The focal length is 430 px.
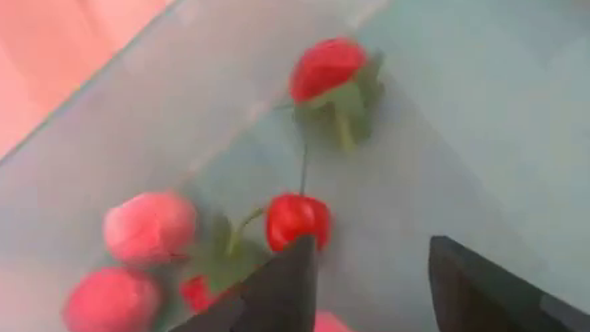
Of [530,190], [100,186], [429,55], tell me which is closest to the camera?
[530,190]

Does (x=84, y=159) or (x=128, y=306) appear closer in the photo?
(x=128, y=306)

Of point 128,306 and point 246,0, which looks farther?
point 246,0

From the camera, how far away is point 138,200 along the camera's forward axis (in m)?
0.166

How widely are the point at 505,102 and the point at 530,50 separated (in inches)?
0.95

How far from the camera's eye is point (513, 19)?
172 millimetres

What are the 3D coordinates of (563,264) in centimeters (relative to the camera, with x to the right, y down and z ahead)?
(9.7, 3.5, 14.6)

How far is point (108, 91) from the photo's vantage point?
0.215 m

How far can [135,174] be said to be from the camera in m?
0.201

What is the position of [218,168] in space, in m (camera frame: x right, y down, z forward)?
(-0.032, 0.001, 0.190)

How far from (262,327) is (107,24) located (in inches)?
8.11

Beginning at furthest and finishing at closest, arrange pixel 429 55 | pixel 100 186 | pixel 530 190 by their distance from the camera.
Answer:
pixel 100 186, pixel 429 55, pixel 530 190

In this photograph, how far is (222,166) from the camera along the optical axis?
0.623 feet

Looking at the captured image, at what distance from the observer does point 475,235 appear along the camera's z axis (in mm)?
157

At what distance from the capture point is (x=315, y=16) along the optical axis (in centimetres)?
19.6

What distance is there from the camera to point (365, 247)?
166 mm

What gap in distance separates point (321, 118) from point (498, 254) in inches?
3.24

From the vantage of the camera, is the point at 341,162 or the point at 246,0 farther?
the point at 246,0

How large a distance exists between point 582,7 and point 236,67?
14.6cm

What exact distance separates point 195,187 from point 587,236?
6.14 inches

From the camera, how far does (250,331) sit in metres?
0.061

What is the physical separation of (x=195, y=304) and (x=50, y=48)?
157 millimetres

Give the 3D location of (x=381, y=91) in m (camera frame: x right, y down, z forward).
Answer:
(0.036, -0.031, 0.179)
